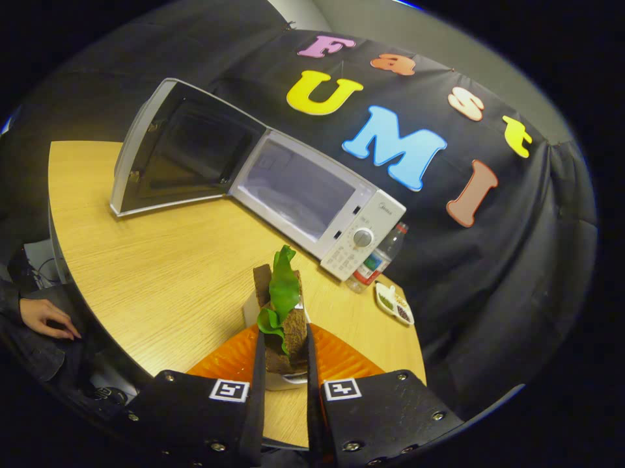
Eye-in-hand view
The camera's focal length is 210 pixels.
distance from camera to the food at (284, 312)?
~12.9 cm.
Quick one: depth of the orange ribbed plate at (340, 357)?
~9.4 cm.
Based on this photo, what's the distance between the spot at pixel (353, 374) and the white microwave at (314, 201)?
~45.6 cm.
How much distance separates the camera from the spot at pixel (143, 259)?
~21.4 cm.
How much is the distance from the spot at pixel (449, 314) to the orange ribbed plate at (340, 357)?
~94.0 cm.
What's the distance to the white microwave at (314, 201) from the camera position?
~50.3 cm.
